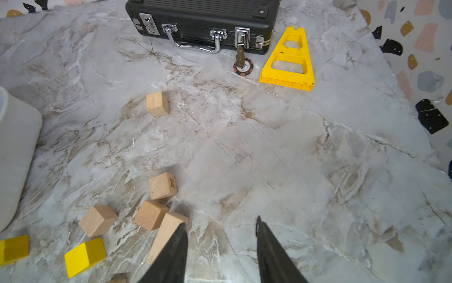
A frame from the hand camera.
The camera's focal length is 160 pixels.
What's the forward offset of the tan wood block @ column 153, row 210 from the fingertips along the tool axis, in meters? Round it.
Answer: Something like 0.09m.
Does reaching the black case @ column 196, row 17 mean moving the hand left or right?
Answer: I'd say left.
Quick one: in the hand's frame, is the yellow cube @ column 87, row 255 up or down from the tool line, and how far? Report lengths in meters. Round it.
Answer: For the arm to point straight at the yellow cube @ column 87, row 255, its up/down shift in gripper coordinates is 0.14m down.
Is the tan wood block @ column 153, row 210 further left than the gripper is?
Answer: Yep
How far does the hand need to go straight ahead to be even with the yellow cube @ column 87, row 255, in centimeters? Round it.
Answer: Approx. 6cm.
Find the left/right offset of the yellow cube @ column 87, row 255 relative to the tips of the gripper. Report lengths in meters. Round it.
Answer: 0.18m to the left, roughly.
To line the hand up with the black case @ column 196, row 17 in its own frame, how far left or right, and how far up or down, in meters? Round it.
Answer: In the gripper's frame, pointing the fingers straight at the black case @ column 196, row 17 calls for a shift of 0.05m to the left and 0.15m up.
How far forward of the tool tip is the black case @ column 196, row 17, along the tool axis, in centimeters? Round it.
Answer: Approximately 29cm.
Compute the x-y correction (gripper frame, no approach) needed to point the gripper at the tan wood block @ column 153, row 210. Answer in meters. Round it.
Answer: Move the gripper 0.10m to the left and 0.09m down.
